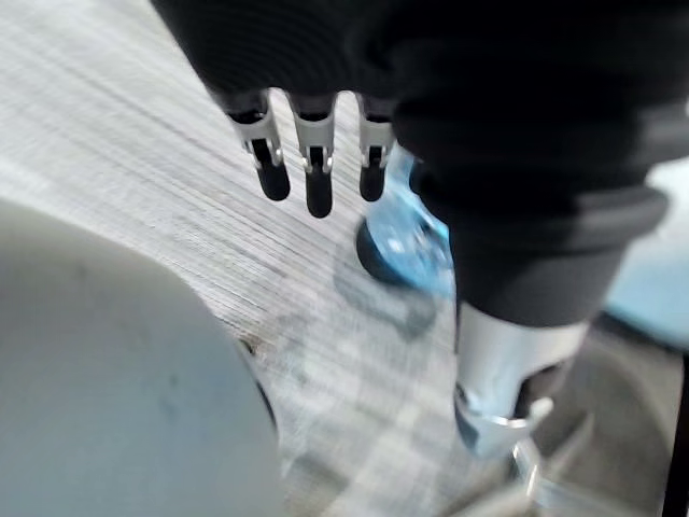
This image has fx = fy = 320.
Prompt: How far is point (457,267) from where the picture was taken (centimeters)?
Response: ~6.7 cm

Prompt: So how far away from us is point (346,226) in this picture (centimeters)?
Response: ~62.3 cm

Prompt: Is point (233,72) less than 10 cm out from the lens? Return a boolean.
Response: true

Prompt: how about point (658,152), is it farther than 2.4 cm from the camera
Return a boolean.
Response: true

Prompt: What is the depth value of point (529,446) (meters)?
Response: ~0.620 m

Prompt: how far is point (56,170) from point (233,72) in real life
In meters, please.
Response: ~0.596 m

